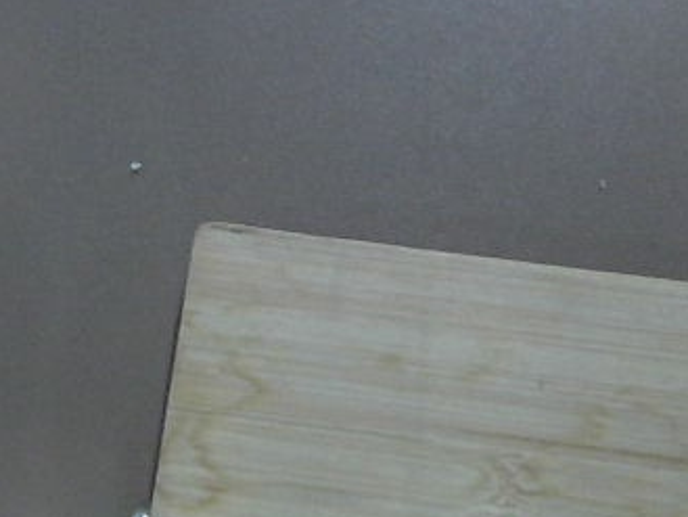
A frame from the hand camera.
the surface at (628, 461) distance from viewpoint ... 202 mm
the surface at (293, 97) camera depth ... 236 mm
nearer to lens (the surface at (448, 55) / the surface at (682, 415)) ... the surface at (682, 415)
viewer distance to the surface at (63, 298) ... 224 mm
